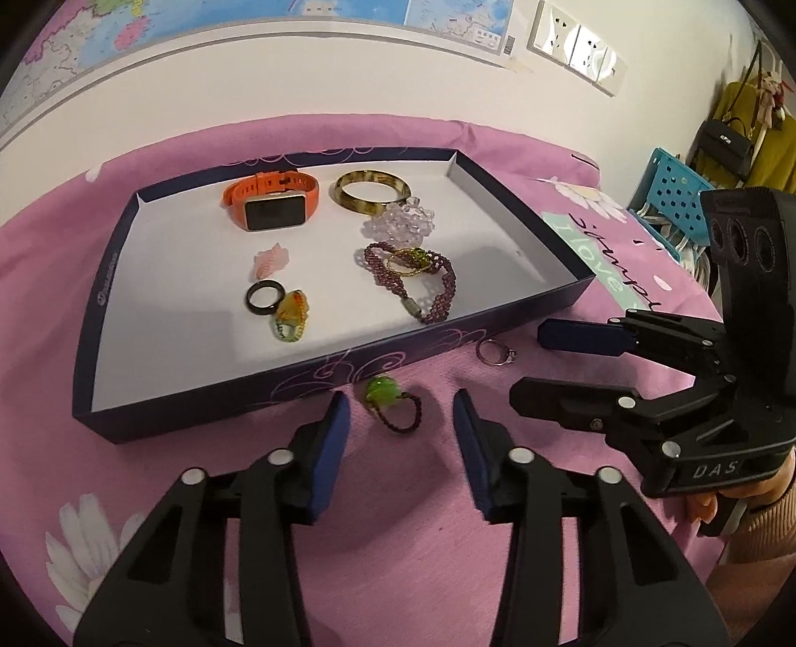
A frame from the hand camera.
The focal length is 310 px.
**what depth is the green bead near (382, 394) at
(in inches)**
Somewhere near 4.9 in.

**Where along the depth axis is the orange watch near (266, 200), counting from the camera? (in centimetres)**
Close to 17.1 cm.

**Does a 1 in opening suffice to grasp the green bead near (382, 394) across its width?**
Yes

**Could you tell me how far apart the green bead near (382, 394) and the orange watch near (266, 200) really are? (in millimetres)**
roughly 140 mm

